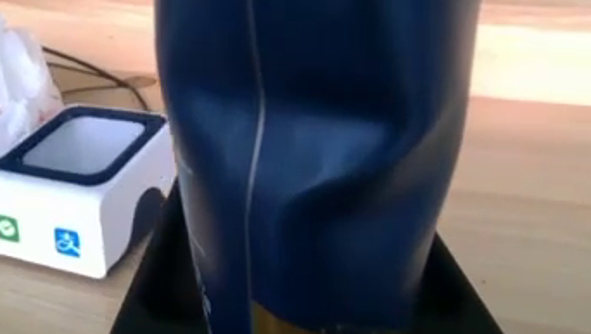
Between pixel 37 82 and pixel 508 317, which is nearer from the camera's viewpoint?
pixel 508 317

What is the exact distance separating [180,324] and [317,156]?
0.037 meters

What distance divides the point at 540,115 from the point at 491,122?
0.050 m

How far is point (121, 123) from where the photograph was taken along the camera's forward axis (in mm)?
390

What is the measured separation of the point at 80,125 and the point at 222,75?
367mm

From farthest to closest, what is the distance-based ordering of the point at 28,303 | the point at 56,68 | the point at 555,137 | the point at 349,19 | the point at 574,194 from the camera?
1. the point at 56,68
2. the point at 555,137
3. the point at 574,194
4. the point at 28,303
5. the point at 349,19

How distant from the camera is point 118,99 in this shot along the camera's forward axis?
637 mm

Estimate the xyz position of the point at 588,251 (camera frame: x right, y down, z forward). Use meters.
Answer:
(0.187, 0.055, 0.381)

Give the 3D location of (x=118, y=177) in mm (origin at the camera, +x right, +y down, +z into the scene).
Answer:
(-108, 7, 329)

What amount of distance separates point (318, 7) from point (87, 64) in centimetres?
71.8

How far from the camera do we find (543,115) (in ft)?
1.853

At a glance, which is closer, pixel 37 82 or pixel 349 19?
pixel 349 19

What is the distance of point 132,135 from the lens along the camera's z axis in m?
0.374

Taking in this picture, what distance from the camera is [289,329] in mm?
62

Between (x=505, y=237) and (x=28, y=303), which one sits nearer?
(x=28, y=303)

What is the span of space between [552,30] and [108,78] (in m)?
0.500

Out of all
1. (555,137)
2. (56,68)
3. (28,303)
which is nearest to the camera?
(28,303)

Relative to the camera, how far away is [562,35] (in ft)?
1.851

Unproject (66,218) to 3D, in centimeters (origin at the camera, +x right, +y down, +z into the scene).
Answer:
(-13.7, 3.1, 31.9)

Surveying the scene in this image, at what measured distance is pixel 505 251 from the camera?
1.237 feet

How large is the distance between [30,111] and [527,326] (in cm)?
39.8

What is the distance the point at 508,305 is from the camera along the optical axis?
333mm

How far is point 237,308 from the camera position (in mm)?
63
